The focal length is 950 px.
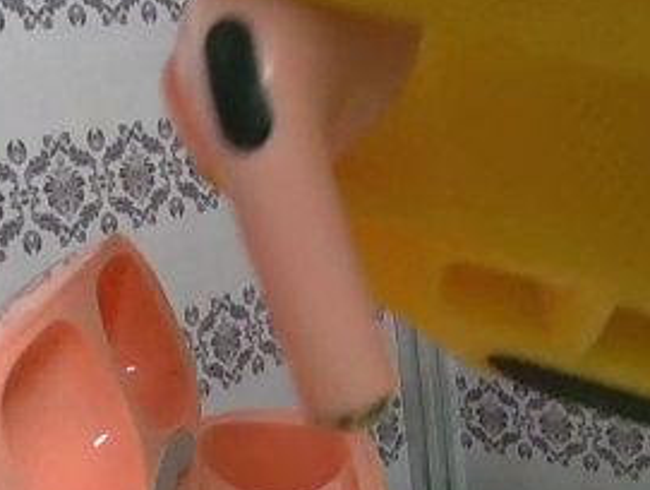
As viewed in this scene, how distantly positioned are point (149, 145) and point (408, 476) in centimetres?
41.5

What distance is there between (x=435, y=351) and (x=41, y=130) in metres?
0.430

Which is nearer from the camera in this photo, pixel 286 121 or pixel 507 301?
pixel 286 121

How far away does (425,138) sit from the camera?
2.77 inches

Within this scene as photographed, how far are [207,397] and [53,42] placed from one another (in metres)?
0.274

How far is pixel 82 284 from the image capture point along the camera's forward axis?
3.25 inches

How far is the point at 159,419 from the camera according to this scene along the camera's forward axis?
0.093 m

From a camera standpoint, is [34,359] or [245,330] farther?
[245,330]

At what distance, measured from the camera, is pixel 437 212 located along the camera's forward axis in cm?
7.1

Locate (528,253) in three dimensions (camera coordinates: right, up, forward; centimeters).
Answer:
(1.5, -0.1, 7.0)

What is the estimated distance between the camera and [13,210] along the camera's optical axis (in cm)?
56.1

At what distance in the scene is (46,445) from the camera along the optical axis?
0.065m

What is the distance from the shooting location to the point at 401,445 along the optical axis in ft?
2.857

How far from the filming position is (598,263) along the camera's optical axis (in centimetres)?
6.9

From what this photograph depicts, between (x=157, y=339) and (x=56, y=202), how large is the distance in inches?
20.08

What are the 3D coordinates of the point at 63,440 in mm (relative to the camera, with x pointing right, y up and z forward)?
(-19, -14, 68)

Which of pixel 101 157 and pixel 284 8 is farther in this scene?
pixel 101 157
